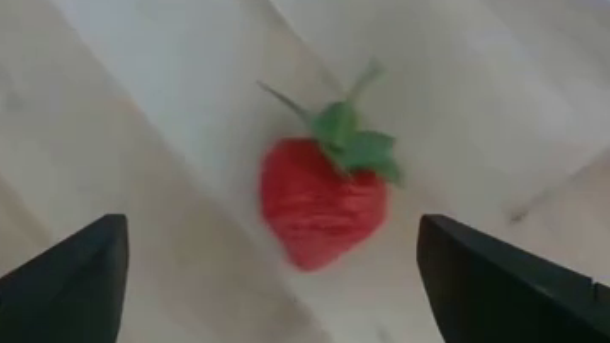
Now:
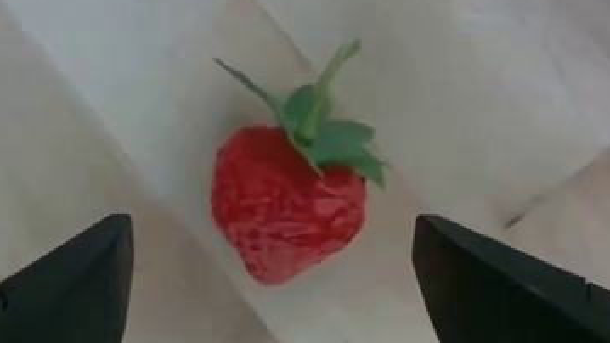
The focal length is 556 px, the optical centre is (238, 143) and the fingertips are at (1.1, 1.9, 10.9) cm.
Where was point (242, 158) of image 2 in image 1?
[283, 164]
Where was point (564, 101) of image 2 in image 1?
[562, 111]
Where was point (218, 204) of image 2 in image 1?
[263, 202]
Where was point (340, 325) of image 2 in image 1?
[370, 306]
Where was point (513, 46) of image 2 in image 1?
[515, 65]
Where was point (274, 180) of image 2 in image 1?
[311, 182]
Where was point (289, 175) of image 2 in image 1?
[323, 178]
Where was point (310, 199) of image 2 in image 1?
[341, 197]
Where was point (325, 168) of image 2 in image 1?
[353, 172]
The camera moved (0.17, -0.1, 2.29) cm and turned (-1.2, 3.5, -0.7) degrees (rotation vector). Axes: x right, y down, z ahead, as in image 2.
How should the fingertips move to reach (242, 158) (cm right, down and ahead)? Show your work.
Same point in image 1: (283, 164)
Lens distortion: small
With the camera's turn undone = (283, 164) rotated by (1.2, -3.5, 0.7) degrees = (249, 153)
Disparity in x = 249 - 242 = 7 px, too small to triangulate
Depth ~ 10.8 cm
Right of the camera = (x - centre x) * depth / focal length = (242 - 238) * 10.8 / 556 = 0.1 cm
Down from the camera = (y - centre y) * depth / focal length = (158 - 143) * 10.8 / 556 = 0.3 cm
Offset = (right, down, depth) - fingertips = (0.1, 0.3, 10.8) - (1.1, 1.9, 10.9) = (-1.0, -1.6, -0.1) cm
Would the fingertips close on that exact spot? maybe
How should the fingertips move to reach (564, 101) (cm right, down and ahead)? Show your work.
Same point in image 1: (562, 111)
Lens distortion: small
With the camera's turn undone = (562, 111) rotated by (1.2, -3.5, 0.7) degrees = (519, 104)
Disparity in x = 519 - 564 = -45 px
Pixels from centre = 519 - 238 = 281 px
Depth = (focal length * move right - pixels from centre * move ahead) / disparity = (556 * 0.17 - 281 * 2.29) / (-45) = (94.52 - 643.49) / (-45) = -548.97 / (-45) = 12.2 cm
Right of the camera = (x - centre x) * depth / focal length = (564 - 238) * 12.2 / 556 = 7.2 cm
Down from the camera = (y - centre y) * depth / focal length = (101 - 143) * 12.2 / 556 = -0.9 cm
Offset = (right, down, depth) - fingertips = (7.2, -0.9, 12.2) - (1.1, 1.9, 10.9) = (6.1, -2.8, 1.3) cm
Would the fingertips close on that exact spot? no
